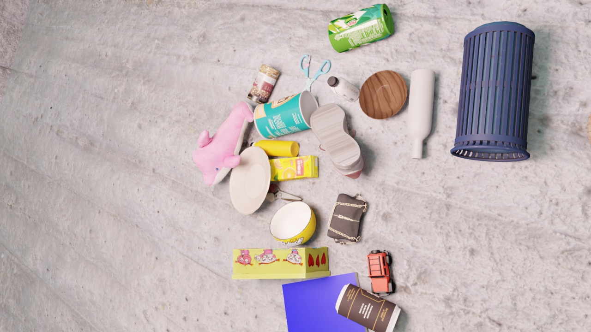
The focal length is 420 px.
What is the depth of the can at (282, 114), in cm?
111.4
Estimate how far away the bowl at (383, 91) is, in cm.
100.7
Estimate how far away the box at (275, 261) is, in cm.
105.1
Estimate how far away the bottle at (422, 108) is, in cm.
94.3
